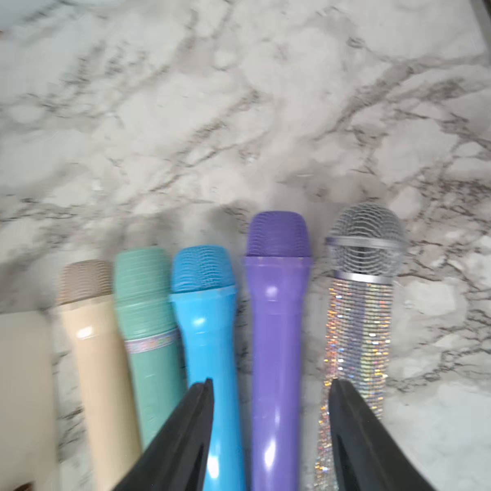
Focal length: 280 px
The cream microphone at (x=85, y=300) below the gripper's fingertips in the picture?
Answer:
no
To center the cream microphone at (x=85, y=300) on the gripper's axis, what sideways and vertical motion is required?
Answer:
13.4 cm to the left; 3.9 cm down
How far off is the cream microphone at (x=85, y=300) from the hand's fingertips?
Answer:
17.2 cm
